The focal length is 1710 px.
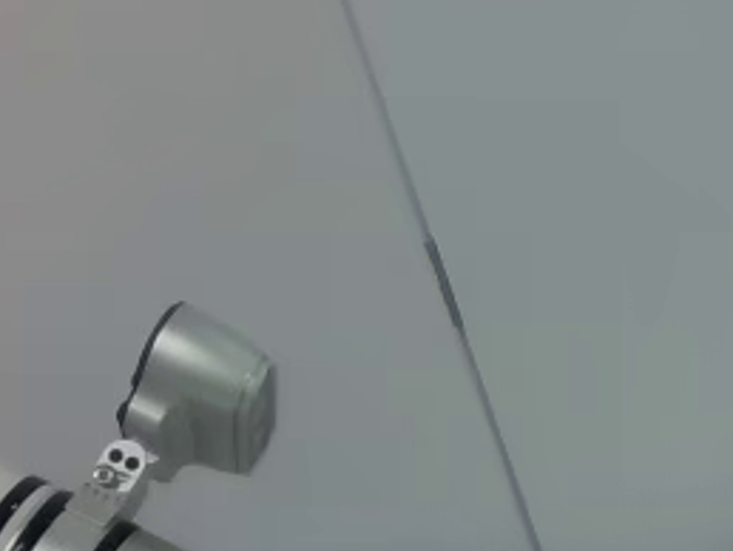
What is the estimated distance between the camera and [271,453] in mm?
844

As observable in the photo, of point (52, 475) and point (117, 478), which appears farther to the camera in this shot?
point (52, 475)

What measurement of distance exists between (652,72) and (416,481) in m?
0.235

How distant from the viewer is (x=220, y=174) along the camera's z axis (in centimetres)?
82.4

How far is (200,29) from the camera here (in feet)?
2.670

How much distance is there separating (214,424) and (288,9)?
0.265 metres

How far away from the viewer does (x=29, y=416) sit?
824 millimetres

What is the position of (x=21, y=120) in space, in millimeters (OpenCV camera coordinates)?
(-153, -68, 808)

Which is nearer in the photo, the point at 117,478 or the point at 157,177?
the point at 117,478

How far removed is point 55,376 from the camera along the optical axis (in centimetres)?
82.4

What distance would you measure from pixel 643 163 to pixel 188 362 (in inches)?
12.71

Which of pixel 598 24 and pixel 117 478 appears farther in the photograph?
pixel 598 24

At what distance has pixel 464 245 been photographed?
846 millimetres

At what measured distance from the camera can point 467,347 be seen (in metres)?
0.854

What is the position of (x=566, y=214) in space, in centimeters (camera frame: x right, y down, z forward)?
(9.9, -3.1, 85.1)

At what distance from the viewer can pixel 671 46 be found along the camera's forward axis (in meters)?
0.847

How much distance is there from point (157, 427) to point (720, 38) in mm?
381

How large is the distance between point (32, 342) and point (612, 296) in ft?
0.913

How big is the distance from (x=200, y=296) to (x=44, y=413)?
89 mm

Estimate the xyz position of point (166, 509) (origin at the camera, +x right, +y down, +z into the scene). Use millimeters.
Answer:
(-95, 112, 839)

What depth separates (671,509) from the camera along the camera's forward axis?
87.8 centimetres
